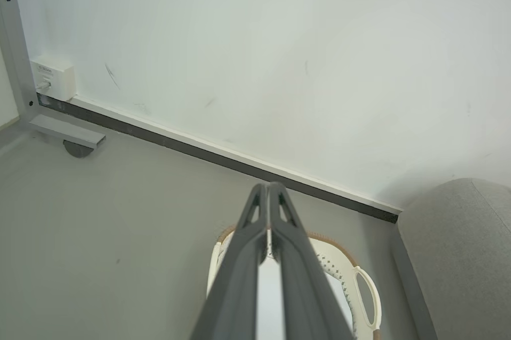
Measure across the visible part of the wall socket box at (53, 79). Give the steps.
True size ≈ 10.4 cm
Edge pixels: (51, 57), (55, 98)
Size in the image = √((55 - 51)² + (98 - 57)²) = 41 px
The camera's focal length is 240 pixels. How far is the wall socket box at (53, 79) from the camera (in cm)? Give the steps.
Distance from the camera = focal length · true size / size in the image = 240 · 10.4 / 41 = 60.9 cm
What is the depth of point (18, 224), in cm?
47.0
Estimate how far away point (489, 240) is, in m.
0.471
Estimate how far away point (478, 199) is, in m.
0.536
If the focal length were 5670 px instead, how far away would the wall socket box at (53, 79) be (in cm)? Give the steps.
Distance from the camera = focal length · true size / size in the image = 5670 · 10.4 / 41 = 1438.2 cm
